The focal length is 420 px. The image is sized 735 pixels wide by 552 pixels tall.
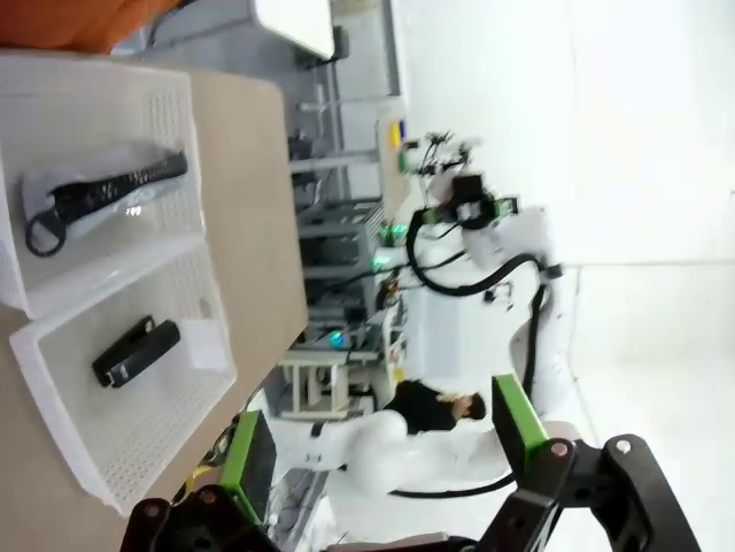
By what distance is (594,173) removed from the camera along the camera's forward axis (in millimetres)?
3441

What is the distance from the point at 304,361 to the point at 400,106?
2.124 metres

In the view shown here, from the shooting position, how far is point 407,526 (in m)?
2.604

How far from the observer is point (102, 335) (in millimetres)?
413

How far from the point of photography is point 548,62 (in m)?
3.220

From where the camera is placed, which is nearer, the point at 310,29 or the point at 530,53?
the point at 310,29

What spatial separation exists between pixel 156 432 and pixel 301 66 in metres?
3.471

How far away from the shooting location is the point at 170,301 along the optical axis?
542 millimetres

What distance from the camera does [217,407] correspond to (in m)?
0.651

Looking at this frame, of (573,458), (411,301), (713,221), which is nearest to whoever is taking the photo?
(573,458)

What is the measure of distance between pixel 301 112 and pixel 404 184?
1.193 metres

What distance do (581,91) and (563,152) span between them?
2.039ft

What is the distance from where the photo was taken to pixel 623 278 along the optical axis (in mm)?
3676

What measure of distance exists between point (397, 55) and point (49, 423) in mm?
3061

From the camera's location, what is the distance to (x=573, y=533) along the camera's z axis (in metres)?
2.201

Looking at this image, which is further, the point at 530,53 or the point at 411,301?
the point at 530,53

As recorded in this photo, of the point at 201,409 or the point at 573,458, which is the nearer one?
the point at 573,458

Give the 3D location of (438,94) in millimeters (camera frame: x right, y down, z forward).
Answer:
(635, -1742, 3584)

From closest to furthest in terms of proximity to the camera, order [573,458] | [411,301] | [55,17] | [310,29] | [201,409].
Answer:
[573,458] → [55,17] → [201,409] → [310,29] → [411,301]

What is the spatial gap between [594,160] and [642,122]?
0.653m

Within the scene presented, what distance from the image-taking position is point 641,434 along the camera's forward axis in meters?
2.937

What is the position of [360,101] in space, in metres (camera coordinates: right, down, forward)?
(-0.086, -1.588, 3.443)

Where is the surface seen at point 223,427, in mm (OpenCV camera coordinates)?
(-253, 250, 663)
